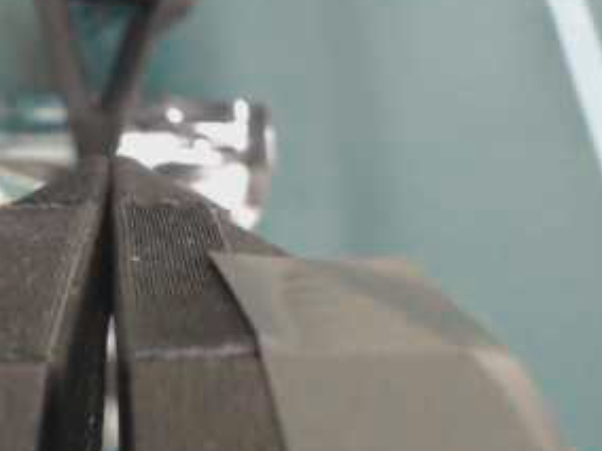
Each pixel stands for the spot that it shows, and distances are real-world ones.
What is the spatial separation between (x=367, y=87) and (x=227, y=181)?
100mm

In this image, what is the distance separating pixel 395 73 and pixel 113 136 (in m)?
0.144

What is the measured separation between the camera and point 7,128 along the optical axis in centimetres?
49.1

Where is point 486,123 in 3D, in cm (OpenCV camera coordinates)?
(7.3, -4.1, 54.7)

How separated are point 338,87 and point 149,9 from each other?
10.8cm

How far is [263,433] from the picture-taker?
7.8 cm

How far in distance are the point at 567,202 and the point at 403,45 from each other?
3.94 inches

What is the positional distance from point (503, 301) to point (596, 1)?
0.180 meters

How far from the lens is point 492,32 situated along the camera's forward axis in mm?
583

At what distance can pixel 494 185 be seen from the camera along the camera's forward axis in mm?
526

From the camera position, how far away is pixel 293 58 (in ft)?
1.842

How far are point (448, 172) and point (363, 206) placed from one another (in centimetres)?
3.9

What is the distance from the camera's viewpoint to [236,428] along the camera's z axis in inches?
3.09

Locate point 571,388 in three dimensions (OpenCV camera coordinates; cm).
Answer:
(9.0, 5.4, 46.8)

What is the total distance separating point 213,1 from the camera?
0.581m

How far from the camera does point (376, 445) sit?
75 mm

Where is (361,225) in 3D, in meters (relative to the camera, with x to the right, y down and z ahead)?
(0.022, 0.000, 0.506)

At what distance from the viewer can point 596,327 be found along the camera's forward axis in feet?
1.595
